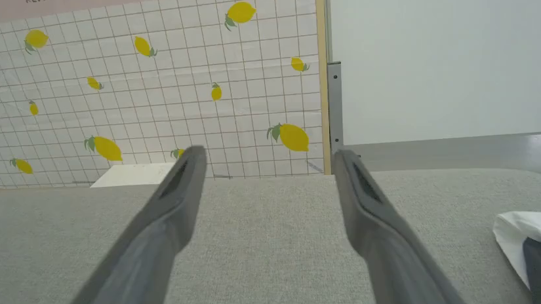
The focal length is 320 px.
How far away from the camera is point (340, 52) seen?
3.310ft

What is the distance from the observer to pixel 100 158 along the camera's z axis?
1.04m

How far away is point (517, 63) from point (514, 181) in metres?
0.82

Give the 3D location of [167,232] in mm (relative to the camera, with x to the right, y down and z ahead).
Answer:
(-26, 20, 81)

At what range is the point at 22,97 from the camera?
96.2 centimetres

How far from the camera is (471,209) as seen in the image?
0.34m

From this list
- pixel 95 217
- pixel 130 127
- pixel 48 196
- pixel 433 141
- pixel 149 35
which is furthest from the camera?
pixel 433 141

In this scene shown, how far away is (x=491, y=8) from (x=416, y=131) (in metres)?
0.43

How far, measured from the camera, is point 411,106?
107.5 cm

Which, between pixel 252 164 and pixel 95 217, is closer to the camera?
pixel 95 217

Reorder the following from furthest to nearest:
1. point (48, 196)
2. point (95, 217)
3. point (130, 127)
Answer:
1. point (130, 127)
2. point (48, 196)
3. point (95, 217)

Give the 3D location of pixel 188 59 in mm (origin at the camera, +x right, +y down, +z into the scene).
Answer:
(-227, -254, 864)

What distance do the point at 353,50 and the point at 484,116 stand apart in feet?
1.62

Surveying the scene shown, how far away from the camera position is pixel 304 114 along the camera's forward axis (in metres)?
0.91

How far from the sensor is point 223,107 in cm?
92.1

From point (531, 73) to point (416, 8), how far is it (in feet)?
1.40

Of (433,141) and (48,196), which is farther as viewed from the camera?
(433,141)

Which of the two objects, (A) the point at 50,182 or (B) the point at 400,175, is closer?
(B) the point at 400,175

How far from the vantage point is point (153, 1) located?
0.80 m

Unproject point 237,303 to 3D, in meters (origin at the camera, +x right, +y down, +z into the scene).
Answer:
(-0.026, 0.118, 0.260)

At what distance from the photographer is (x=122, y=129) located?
0.98m

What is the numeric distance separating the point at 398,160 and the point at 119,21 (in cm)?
100.3

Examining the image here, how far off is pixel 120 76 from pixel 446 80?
1003mm
